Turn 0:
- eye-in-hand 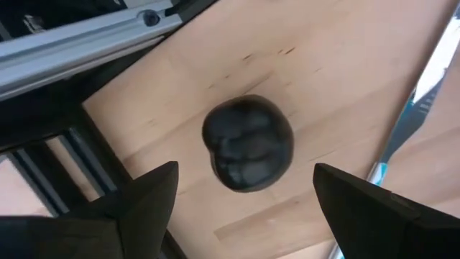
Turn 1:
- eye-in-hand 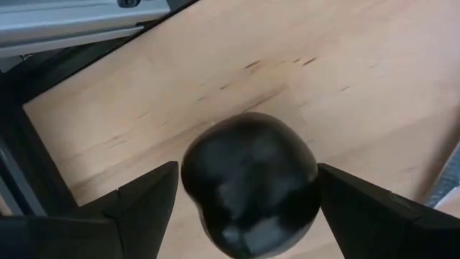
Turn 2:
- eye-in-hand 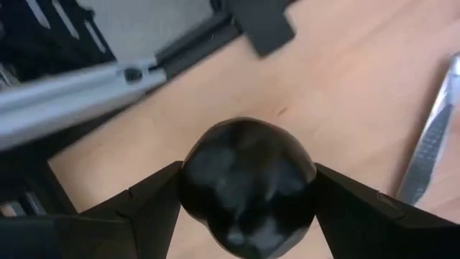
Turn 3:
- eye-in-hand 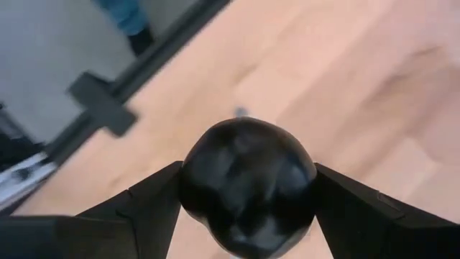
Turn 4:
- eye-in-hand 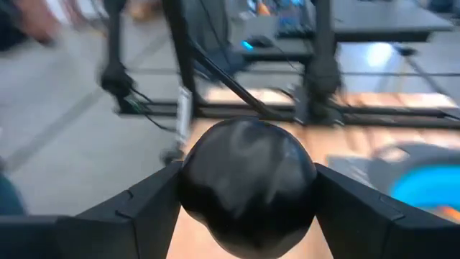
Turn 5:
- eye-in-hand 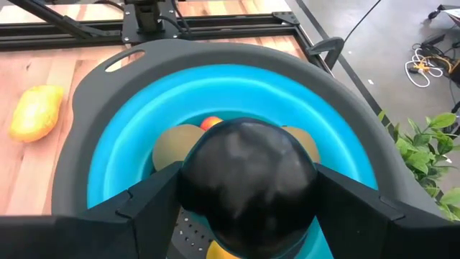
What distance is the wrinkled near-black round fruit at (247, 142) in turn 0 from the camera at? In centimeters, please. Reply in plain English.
12.0 centimeters, roughly.
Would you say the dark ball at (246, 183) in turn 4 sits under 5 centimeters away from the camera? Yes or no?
No
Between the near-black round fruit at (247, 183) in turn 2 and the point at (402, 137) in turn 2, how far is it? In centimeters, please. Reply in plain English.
I'd say 11.6 centimeters.
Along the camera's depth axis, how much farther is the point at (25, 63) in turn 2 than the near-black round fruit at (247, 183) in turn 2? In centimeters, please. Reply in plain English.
9.6 centimeters more distance.
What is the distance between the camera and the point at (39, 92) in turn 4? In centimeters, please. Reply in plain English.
276.6 centimeters or so.
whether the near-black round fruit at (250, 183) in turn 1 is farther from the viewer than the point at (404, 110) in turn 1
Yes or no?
No
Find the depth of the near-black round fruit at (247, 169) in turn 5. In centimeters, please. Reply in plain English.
I'd estimate 8.1 centimeters.
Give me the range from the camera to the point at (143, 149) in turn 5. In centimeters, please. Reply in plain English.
Somewhere near 17.9 centimeters.
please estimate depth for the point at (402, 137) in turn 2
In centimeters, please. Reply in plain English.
13.8 centimeters.
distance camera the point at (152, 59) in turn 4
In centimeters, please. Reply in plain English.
The depth is 327.0 centimeters.
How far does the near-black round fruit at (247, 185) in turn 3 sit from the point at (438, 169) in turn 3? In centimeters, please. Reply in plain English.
23.5 centimeters
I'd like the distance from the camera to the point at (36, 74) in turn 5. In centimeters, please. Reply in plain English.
Looks like 45.9 centimeters.
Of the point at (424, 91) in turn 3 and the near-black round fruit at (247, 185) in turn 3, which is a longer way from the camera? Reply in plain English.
The point at (424, 91) in turn 3, by depth.
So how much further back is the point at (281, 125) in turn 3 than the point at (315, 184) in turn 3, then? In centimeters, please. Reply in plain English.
I'd say 12.1 centimeters.
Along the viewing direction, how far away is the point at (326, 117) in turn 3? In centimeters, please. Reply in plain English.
20.9 centimeters from the camera.
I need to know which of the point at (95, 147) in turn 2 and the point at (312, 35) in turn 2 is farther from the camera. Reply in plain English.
The point at (95, 147) in turn 2 is the farther one.
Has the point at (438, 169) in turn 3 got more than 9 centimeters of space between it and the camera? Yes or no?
Yes
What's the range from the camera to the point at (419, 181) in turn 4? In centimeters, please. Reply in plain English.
24.4 centimeters from the camera.
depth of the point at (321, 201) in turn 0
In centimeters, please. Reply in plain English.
I'd estimate 9.9 centimeters.
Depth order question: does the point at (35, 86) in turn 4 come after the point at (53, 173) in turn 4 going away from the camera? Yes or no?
Yes
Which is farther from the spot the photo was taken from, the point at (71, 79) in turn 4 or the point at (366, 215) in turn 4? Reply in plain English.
That's the point at (71, 79) in turn 4.
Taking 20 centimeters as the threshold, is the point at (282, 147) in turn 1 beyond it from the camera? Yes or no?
No
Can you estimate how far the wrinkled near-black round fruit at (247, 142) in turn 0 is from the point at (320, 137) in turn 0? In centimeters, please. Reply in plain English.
~6.9 centimeters
